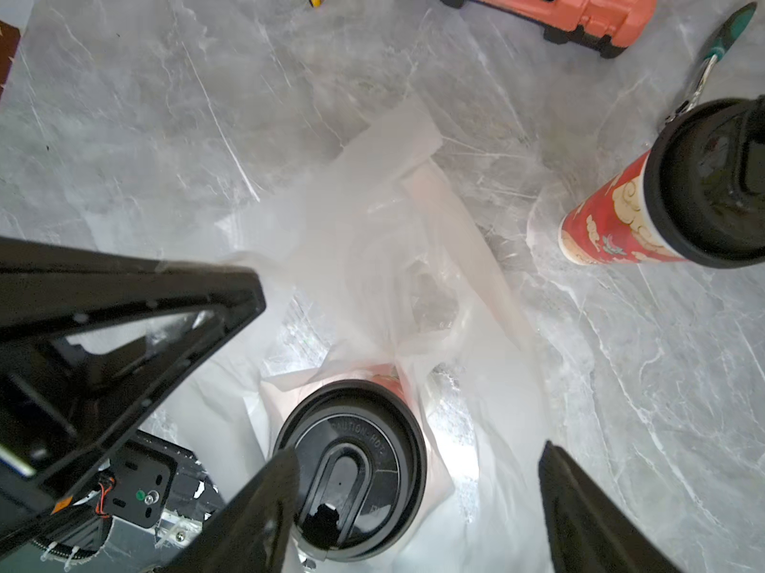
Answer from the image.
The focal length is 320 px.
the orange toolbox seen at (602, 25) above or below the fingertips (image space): above
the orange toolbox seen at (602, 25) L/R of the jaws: right
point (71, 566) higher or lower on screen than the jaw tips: lower
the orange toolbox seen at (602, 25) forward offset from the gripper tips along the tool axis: 32.4 centimeters
